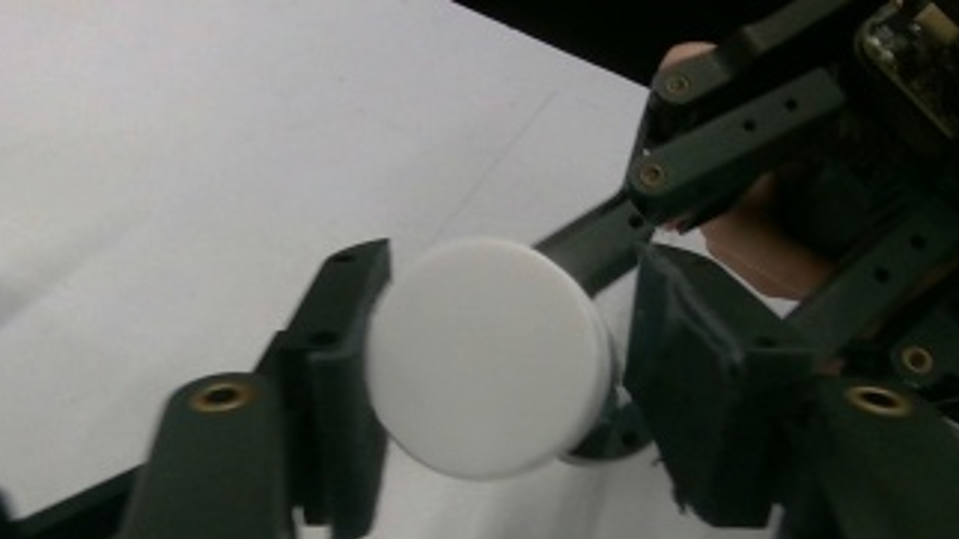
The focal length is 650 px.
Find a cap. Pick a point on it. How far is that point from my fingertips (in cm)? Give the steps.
Where the fingertips would meet: pixel (499, 329), depth ≈ 10.8 cm
Cap: pixel (486, 358), depth ≈ 8.9 cm
Ahead = object depth − fingertip depth = 8.9 − 10.8 = -1.9 cm
Right of the fingertips ≈ -0.2 cm
Down from the fingertips ≈ 0.5 cm
Distance = √(ahead² + right² + down²) = √((-1.9)² + (-0.2)² + 0.5²) = 2.0 cm
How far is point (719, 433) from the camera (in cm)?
8.3
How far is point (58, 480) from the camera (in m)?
0.17
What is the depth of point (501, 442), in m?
0.09
